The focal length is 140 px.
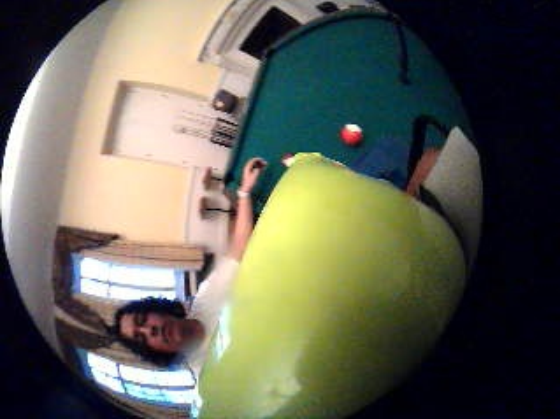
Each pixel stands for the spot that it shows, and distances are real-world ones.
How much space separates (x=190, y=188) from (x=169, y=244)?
113.0 cm

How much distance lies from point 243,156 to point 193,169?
2079 mm

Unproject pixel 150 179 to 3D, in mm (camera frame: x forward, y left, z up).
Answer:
(1698, 2313, 521)

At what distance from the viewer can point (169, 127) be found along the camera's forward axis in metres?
1.786

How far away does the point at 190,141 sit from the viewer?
2.146 meters

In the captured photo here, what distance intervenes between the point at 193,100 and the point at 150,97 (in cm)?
96.8

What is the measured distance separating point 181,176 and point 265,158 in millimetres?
2361

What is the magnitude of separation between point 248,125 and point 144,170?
7.725 ft

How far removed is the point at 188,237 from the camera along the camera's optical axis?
213.3 cm

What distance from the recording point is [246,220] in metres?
0.556

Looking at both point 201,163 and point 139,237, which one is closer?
point 139,237

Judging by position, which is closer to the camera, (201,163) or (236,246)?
(236,246)

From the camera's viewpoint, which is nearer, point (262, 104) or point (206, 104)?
point (262, 104)

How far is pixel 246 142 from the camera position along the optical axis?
825 millimetres

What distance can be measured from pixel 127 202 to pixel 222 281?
2.573 m

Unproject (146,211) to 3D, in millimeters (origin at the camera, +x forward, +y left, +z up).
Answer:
(1645, 2289, -78)

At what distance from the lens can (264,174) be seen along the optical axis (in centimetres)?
63.9

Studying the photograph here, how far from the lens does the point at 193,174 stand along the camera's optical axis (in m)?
2.256

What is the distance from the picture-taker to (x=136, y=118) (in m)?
1.275

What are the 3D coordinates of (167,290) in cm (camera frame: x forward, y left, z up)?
(187.4, 211.7, -171.1)

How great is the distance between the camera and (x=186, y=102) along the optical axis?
1803mm
